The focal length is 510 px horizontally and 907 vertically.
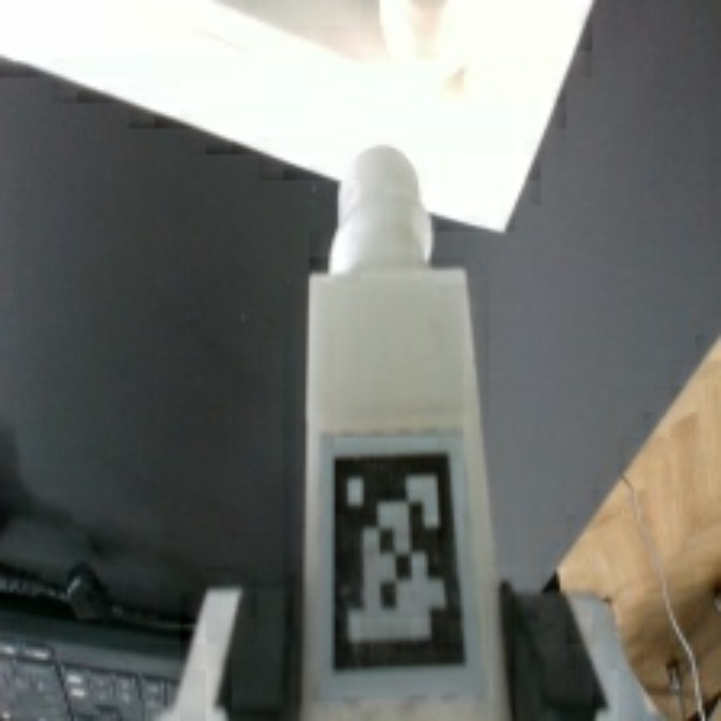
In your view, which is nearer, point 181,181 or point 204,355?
point 181,181

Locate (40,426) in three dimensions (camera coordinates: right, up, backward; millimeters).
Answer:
(-185, -23, -290)

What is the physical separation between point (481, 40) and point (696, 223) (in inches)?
5.41

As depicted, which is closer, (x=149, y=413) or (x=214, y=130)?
(x=214, y=130)

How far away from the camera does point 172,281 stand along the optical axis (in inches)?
9.59

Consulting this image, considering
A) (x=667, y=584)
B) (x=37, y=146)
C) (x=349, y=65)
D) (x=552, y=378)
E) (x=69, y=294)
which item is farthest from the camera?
(x=667, y=584)

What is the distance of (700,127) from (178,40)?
203 millimetres

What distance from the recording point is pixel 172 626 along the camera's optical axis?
398 mm

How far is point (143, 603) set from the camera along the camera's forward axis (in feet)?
1.279

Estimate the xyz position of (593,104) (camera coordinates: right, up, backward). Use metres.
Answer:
(0.092, 0.057, -0.206)

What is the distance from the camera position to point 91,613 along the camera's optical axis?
351 millimetres

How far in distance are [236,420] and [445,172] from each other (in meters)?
0.161

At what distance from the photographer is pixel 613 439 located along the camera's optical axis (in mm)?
307

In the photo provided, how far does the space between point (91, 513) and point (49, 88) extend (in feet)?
0.612

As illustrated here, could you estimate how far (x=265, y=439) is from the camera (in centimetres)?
30.1

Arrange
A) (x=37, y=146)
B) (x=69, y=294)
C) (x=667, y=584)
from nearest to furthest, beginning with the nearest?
(x=37, y=146) < (x=69, y=294) < (x=667, y=584)

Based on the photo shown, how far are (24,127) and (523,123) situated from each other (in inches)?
7.62

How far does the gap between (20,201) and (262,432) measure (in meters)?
0.134

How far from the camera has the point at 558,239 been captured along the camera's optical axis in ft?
0.775

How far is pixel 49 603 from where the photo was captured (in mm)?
368

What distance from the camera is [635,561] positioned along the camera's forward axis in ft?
5.649

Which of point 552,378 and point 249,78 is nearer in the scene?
point 249,78

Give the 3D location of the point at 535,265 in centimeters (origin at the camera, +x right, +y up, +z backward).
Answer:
(8.1, 2.4, -24.3)
